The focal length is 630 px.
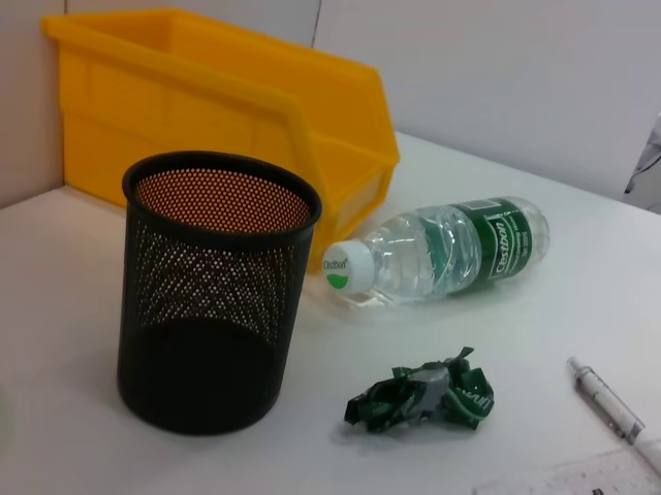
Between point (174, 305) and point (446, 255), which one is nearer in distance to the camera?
point (174, 305)

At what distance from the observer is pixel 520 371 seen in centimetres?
37.3

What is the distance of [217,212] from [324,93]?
8.01 inches

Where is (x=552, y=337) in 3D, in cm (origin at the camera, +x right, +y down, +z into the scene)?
(14.9, 5.7, 41.4)

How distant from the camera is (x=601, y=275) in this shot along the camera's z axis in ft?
1.699

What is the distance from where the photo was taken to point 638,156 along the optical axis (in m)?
0.705

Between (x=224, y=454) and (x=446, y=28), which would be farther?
(x=446, y=28)

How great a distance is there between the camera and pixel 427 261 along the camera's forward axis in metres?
0.391

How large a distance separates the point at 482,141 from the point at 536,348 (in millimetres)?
408

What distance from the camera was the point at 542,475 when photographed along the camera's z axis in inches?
11.66

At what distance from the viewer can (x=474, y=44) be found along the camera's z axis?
2.353 ft

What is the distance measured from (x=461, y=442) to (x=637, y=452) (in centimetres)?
9.1

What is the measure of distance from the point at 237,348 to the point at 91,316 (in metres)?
0.112

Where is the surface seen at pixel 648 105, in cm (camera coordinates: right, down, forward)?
(34.7, -15.6, 68.1)

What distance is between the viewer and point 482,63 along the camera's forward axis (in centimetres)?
72.2

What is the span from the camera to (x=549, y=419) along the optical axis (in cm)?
34.0

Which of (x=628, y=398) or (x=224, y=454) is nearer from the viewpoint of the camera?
(x=224, y=454)

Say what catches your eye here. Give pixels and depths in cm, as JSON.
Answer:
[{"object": "pen", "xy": [609, 405], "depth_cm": 34.7}]
